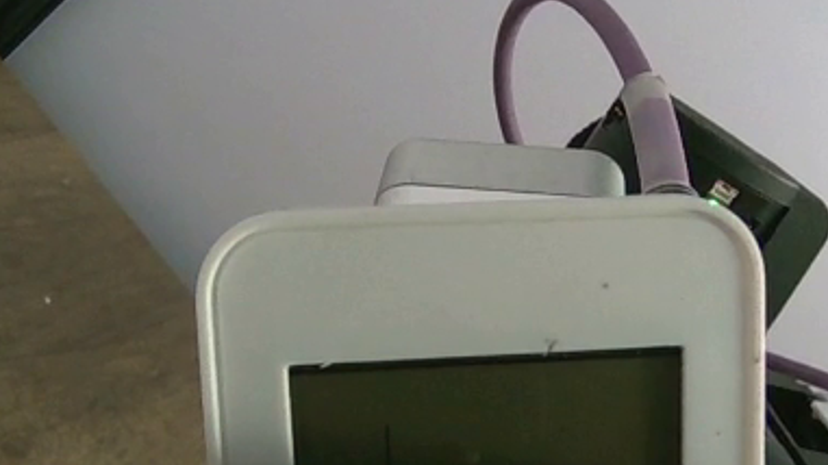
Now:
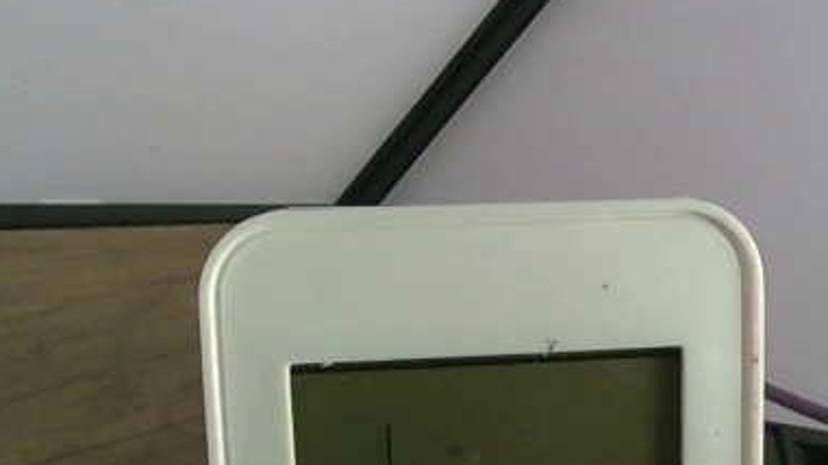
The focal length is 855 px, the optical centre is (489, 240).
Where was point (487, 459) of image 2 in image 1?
moved
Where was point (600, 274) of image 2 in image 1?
moved
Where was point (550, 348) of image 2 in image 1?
moved
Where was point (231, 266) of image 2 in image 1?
moved
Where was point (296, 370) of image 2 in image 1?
moved
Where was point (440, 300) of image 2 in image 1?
moved
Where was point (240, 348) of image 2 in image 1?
moved
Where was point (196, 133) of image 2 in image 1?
out of view
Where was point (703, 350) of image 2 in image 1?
moved
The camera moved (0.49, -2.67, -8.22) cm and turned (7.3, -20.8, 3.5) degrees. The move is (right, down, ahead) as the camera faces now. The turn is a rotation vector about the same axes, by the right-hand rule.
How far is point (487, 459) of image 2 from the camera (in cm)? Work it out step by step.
Same point in image 1: it moved, so can't triangulate
Depth: about 8.3 cm
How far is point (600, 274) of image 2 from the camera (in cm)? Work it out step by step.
Same point in image 1: it moved, so can't triangulate
Depth: about 8.3 cm
